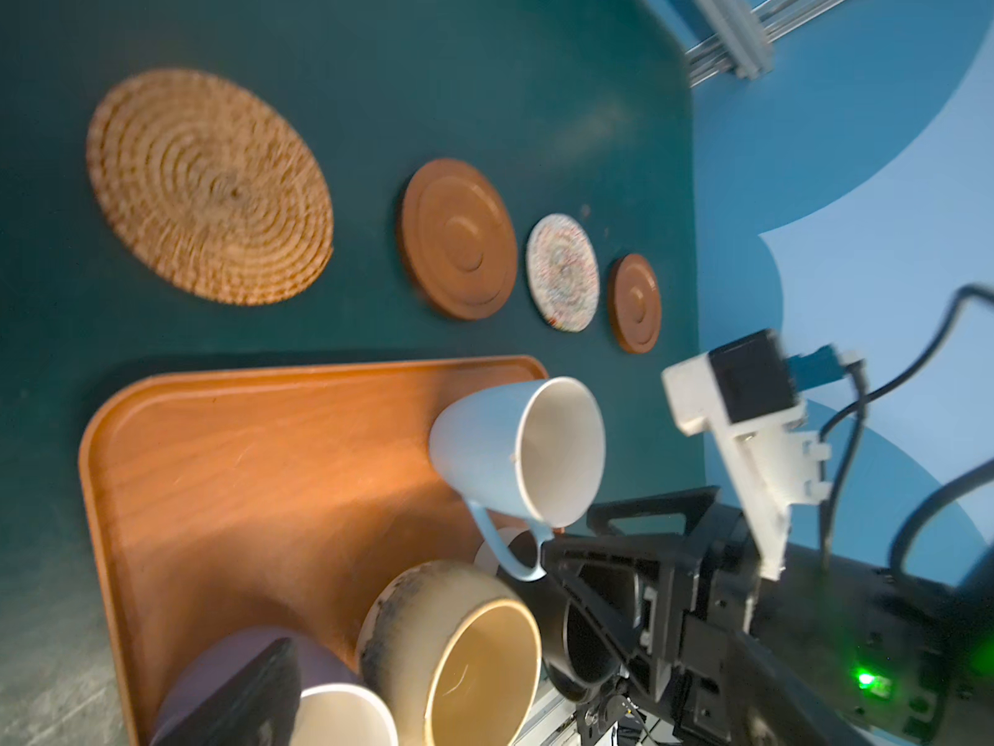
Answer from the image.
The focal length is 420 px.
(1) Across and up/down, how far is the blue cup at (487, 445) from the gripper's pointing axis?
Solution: Left by 10mm, down by 37mm
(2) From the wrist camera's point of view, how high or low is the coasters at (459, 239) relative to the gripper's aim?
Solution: Up by 54mm
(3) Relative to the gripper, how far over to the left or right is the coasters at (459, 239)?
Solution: Left by 33mm
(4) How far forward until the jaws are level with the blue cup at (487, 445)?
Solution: 143mm
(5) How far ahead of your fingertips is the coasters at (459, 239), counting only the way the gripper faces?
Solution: 273mm
